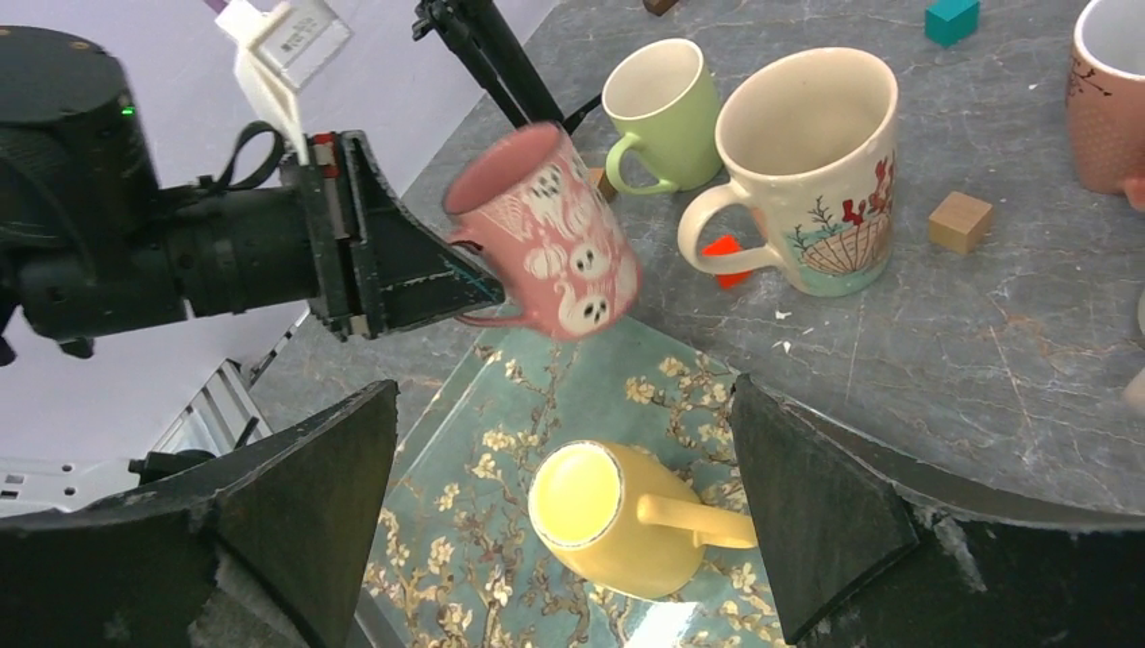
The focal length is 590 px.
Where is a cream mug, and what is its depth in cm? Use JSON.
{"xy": [805, 124], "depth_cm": 35.9}
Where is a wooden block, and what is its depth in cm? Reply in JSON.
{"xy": [960, 219], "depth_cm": 35.7}
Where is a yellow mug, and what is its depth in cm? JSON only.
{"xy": [625, 525], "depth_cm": 28.8}
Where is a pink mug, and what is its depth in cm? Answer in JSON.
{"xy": [527, 208], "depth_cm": 31.8}
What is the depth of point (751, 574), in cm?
33.7
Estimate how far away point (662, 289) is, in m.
0.470
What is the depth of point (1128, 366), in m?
0.305
